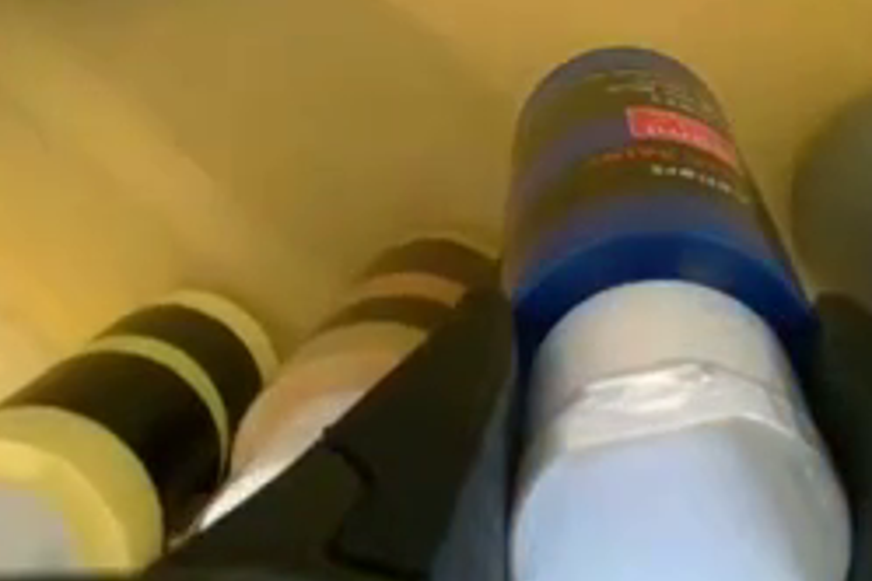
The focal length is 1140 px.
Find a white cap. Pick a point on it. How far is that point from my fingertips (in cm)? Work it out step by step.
Where the fingertips would meet: at (672, 349), depth ≈ 10.9 cm
White cap: at (681, 516), depth ≈ 8.6 cm
Ahead = object depth − fingertip depth = 8.6 − 10.9 = -2.3 cm
Right of the fingertips ≈ -0.2 cm
Down from the fingertips ≈ 0.9 cm
Distance = √(ahead² + right² + down²) = √((-2.3)² + (-0.2)² + 0.9²) = 2.5 cm
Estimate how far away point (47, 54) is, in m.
0.210
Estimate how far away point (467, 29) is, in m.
0.206
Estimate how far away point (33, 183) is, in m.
0.213
